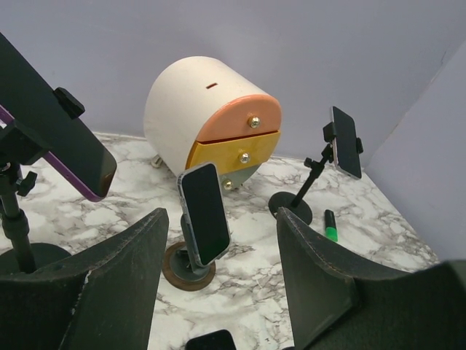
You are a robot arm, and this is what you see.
> how much do we shift the wrist sideways to center the fingers on the low-stand phone @ (183, 266)
Tell me briefly.
Estimate: 8 centimetres left.
> how far do the fingers have to go forward to get to the low-stand phone @ (183, 266)
Tell me briefly.
Around 11 centimetres forward.
